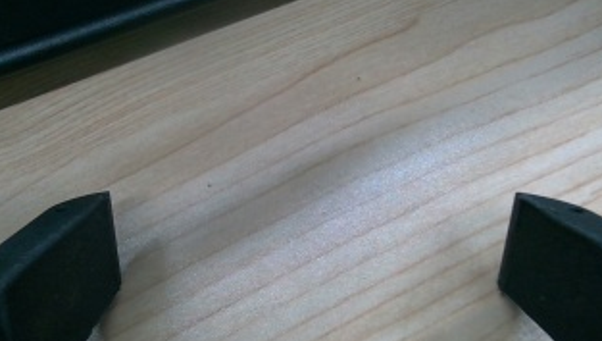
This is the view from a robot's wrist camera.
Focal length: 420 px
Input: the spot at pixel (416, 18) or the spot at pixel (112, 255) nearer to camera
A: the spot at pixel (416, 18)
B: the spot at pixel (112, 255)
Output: B
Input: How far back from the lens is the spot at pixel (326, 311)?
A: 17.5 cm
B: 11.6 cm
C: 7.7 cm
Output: B
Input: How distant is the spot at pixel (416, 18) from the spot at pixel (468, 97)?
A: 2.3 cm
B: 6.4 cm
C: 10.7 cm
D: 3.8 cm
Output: D
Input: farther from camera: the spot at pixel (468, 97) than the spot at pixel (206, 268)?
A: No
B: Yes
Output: B
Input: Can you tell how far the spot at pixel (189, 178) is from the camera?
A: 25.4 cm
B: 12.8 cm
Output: B
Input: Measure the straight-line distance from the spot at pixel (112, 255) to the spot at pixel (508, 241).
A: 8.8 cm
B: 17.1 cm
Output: A
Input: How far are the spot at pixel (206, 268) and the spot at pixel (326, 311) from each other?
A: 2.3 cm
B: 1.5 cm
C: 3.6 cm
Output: C
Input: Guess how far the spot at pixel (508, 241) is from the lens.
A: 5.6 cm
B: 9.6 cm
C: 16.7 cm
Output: B
